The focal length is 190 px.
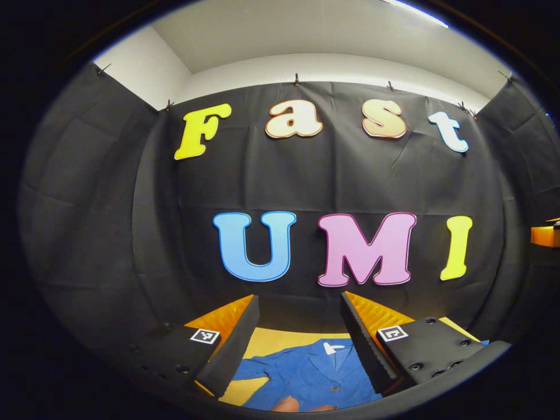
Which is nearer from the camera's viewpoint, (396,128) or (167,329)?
(167,329)

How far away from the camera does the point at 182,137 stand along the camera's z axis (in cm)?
76.0

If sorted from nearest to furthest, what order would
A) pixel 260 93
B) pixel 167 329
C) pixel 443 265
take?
pixel 167 329
pixel 443 265
pixel 260 93

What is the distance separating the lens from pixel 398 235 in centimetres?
54.7

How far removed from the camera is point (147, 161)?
73.5 cm

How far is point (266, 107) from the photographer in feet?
2.237

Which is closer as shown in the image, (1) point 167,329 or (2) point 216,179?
(1) point 167,329

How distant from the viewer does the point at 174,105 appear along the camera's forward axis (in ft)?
2.573

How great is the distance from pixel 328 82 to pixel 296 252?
0.833m

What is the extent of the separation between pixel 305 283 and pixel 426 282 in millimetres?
500

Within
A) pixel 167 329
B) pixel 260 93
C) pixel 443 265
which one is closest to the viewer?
pixel 167 329

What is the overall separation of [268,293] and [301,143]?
2.194 ft

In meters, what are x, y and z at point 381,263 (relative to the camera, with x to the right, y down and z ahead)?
(0.355, 0.215, 0.565)

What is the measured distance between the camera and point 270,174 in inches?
26.40

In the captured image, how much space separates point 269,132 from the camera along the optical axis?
67.0 centimetres

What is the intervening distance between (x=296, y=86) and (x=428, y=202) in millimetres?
774

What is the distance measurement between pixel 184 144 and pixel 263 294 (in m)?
0.831

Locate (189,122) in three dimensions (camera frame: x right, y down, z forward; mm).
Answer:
(-460, -493, 754)

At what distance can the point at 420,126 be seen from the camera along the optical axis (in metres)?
0.523

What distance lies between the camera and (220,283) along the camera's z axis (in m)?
0.733

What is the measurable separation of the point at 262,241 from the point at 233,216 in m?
0.153

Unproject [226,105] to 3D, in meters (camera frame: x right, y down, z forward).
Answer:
(-0.263, -0.550, 0.721)

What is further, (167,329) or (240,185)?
(240,185)
